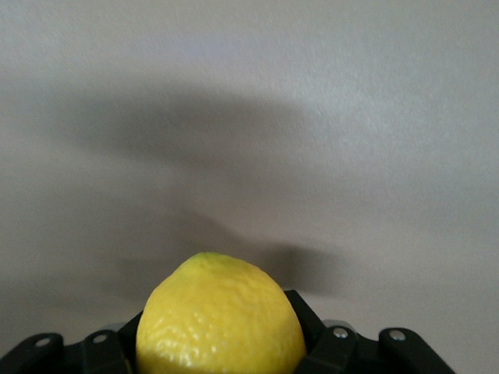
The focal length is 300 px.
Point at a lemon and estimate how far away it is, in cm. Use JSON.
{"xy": [219, 315], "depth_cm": 9.3}
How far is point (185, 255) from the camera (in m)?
0.176
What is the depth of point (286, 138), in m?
0.157
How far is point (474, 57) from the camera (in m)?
0.145
